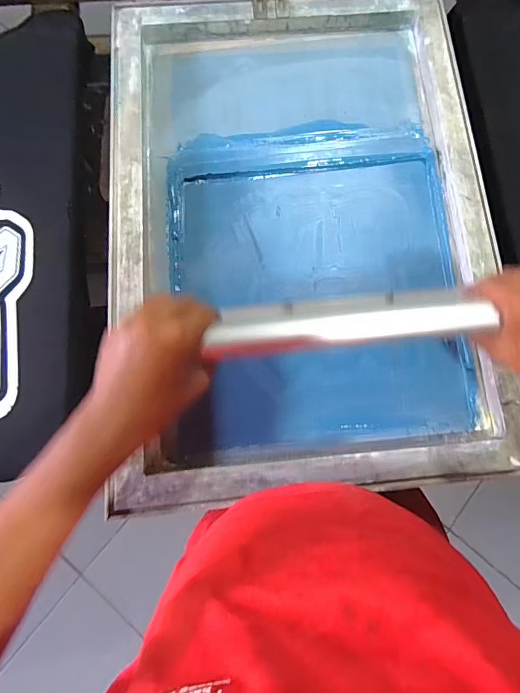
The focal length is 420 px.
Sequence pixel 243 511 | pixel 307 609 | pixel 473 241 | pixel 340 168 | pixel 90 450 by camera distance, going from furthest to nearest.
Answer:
1. pixel 340 168
2. pixel 473 241
3. pixel 243 511
4. pixel 90 450
5. pixel 307 609

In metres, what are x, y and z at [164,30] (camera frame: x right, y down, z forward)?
(-0.134, -0.452, 0.560)

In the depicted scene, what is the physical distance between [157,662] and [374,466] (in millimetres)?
257

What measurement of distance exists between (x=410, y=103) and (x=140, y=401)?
0.542 meters

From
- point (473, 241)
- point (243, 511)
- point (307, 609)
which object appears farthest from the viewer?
point (473, 241)

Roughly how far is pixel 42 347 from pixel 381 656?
18.49 inches

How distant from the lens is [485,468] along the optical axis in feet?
1.488

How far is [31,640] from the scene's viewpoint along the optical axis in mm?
1323

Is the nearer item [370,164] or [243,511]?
[243,511]

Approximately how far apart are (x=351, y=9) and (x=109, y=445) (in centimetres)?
64.6

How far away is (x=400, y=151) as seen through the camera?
0.538 metres

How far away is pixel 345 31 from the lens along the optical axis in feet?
1.834

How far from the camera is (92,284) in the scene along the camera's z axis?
641 millimetres

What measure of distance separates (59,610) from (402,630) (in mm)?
1406

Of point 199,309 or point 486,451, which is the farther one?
point 486,451

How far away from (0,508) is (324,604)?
230 mm

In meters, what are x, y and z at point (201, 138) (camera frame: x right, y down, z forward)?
(-0.077, -0.290, 0.554)

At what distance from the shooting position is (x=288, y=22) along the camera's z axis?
553mm

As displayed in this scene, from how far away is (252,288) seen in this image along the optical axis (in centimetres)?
52.2

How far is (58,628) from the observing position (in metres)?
1.359

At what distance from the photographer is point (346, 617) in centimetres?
27.7

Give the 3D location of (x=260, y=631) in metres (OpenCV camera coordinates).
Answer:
(0.003, 0.170, 0.274)
